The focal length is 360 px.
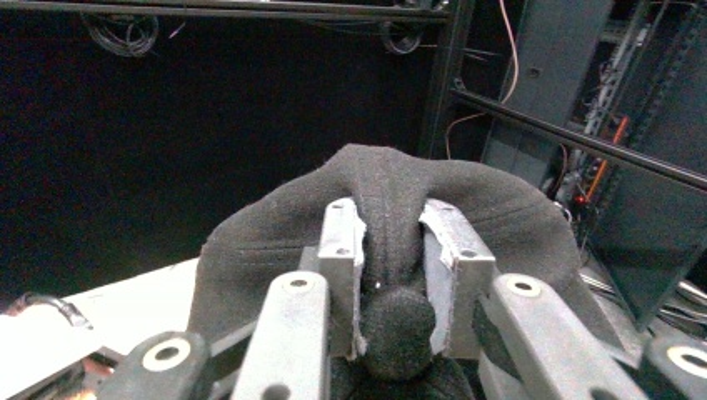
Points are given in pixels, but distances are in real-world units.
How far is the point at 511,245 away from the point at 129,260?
1.30 metres

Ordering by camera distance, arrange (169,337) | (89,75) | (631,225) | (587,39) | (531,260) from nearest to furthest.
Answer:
(169,337)
(531,260)
(89,75)
(587,39)
(631,225)

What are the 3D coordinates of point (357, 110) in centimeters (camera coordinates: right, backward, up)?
(1.8, -135.2, 33.1)

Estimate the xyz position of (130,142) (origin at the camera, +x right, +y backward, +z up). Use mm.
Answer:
(-616, -1000, 159)

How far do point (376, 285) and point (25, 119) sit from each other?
1113 millimetres

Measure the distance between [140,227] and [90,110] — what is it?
0.38 meters

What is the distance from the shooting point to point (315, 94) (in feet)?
4.04

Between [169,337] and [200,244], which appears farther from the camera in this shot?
[200,244]

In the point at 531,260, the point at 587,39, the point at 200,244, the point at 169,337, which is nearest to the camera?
the point at 169,337

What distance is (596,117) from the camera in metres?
1.60

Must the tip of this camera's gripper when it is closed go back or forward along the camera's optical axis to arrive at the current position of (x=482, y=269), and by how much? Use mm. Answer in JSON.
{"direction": "back", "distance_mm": 34}

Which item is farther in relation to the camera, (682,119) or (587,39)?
(682,119)

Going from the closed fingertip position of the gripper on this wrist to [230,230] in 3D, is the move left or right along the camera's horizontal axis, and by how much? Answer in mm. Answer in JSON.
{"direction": "left", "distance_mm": 57}

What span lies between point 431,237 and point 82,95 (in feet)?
3.57

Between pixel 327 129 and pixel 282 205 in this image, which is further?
pixel 327 129

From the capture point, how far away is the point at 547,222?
5.36 inches

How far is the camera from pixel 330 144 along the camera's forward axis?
1.36m

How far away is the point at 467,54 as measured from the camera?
4.460 feet

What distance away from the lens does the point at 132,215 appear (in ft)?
3.61

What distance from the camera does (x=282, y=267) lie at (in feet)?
0.43

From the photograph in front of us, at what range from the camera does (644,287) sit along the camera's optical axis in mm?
1350

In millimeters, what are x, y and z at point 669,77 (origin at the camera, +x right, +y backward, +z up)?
(1220, -1388, 472)

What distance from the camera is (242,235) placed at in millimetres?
140

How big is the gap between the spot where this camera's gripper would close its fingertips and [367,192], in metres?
0.01

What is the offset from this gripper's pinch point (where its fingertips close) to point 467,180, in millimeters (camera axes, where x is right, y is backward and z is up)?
(36, -28, 14)

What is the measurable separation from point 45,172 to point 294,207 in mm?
1109

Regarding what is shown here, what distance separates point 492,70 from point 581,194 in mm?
836
